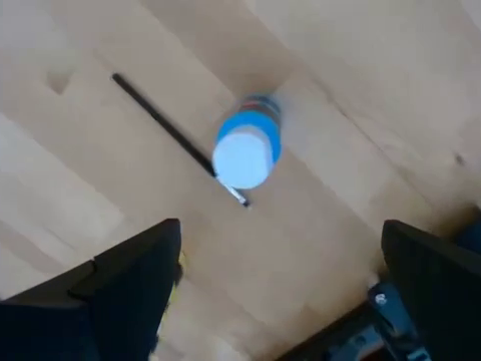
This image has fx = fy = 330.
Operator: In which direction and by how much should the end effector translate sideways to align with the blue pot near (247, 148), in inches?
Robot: Left: 0.5 inches
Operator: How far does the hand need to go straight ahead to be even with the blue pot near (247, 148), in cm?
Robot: 4.5 centimeters
